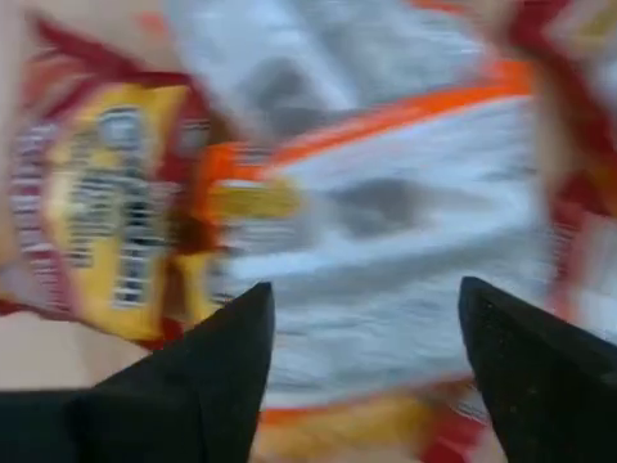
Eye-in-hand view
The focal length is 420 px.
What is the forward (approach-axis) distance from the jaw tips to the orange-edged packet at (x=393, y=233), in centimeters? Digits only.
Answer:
4.1
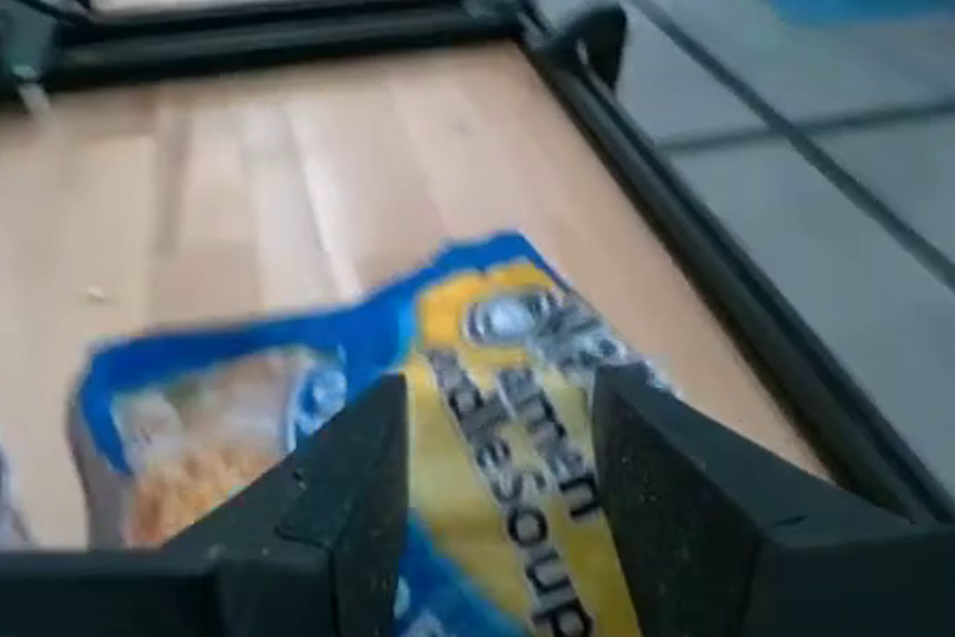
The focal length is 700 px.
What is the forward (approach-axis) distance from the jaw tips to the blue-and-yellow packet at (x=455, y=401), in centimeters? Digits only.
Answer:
2.8
